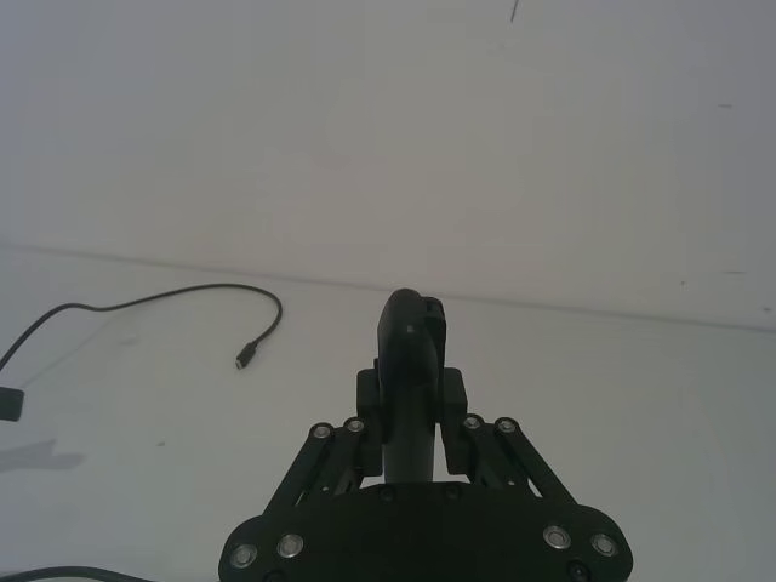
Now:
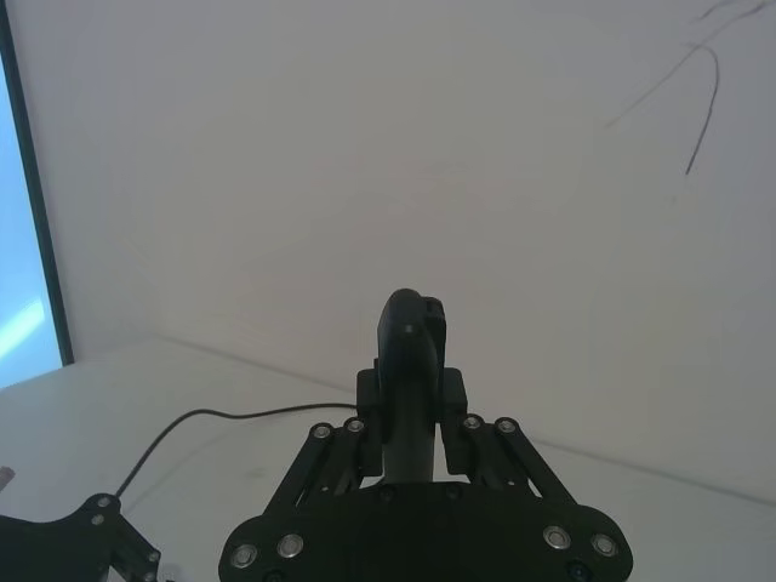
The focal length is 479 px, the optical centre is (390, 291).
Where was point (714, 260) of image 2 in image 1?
[540, 98]
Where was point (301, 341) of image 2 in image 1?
[171, 227]
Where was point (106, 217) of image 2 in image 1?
out of view
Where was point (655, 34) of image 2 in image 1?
out of view
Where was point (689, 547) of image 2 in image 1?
[526, 346]
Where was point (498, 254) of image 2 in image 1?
[356, 110]
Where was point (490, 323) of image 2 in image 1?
[355, 182]
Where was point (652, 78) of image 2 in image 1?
out of view
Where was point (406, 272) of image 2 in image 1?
[270, 139]
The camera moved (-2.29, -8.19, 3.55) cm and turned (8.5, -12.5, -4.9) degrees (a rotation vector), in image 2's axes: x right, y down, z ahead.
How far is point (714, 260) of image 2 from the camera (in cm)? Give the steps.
Match in image 1: (540, 98)
Lens distortion: small
Corrected for the turn = (540, 98) rotated by (-8.5, 12.5, 4.9) degrees = (669, 180)
Parallax in y = 180 - 260 = -80 px
Pixels from centre = 180 - 291 = -111 px
Depth = (focal length * move down - pixels from centre * move ahead) / parallax = (479 * (-8.19) - (-111) * 3.55) / (-80) = (-3923.01 - (-394.05)) / (-80) = -3528.96 / (-80) = 44.1 cm
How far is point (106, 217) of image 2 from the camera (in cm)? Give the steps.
Match in image 1: out of view, so can't triangulate
Estimated depth: about 84.6 cm
